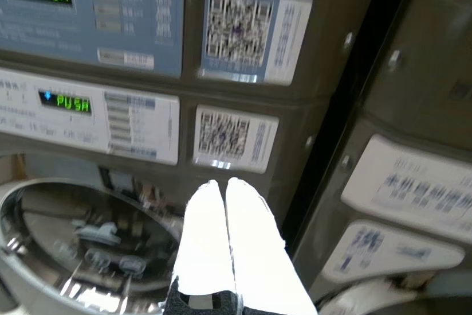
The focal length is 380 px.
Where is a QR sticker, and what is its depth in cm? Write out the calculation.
Position in the image: (238, 21)
Edge pixels: (207, 25), (268, 34)
Span in the image = sqrt((268 - 207)^2 + (34 - 25)^2) = 62 px
True span: about 6.1 cm
Depth = focal length * true span / span in the image = 380 * 6.1 / 62 = 37.4 cm
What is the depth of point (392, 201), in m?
0.459
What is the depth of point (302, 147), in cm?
48.5
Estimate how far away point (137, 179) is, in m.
0.570
